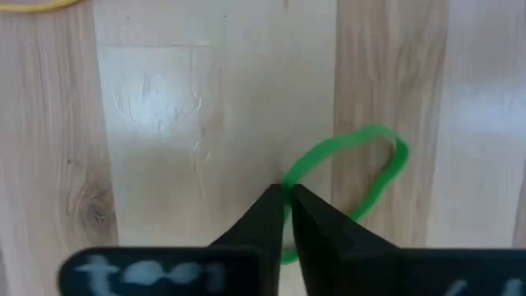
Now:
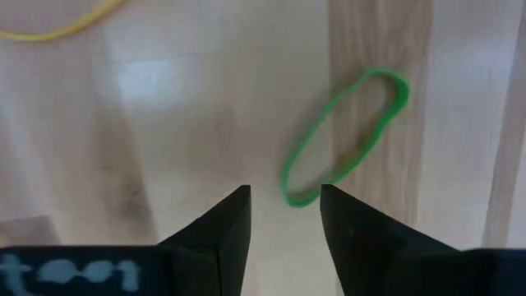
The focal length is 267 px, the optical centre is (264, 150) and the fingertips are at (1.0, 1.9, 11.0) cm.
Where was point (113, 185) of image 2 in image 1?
[76, 184]
